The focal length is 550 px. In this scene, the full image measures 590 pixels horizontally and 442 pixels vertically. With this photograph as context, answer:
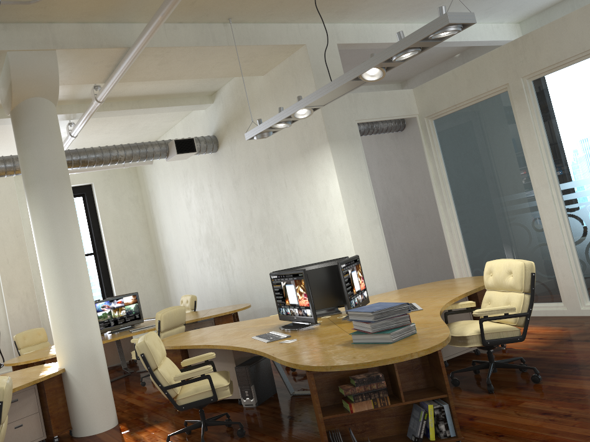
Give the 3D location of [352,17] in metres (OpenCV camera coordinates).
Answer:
(0.76, -2.83, 8.00)

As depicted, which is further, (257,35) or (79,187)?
(79,187)

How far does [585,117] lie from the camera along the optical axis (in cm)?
704

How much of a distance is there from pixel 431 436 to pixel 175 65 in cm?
532

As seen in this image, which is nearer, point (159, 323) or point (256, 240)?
point (159, 323)

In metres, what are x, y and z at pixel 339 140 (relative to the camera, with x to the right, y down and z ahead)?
(0.57, -1.08, 7.72)

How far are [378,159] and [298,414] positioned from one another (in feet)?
29.8

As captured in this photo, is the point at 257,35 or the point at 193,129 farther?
the point at 193,129

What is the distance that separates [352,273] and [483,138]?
3560 millimetres

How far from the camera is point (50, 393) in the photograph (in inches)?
213

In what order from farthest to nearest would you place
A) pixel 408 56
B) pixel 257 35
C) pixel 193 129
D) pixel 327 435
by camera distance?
pixel 193 129 > pixel 257 35 > pixel 408 56 > pixel 327 435

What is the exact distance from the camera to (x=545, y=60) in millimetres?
7190

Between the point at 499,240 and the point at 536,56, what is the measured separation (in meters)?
2.36

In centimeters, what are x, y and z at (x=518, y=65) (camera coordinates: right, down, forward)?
(265, -189, 744)

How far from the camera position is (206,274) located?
1105 centimetres

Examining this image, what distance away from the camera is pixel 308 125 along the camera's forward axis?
7879mm

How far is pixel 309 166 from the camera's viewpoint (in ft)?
26.3

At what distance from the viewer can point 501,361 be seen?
17.4 ft

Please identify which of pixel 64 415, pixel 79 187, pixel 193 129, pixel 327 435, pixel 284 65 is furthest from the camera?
pixel 79 187

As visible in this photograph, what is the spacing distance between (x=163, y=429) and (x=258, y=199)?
15.1 feet

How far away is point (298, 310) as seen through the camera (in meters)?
5.39

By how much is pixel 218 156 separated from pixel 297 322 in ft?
16.7

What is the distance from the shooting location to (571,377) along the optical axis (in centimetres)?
506
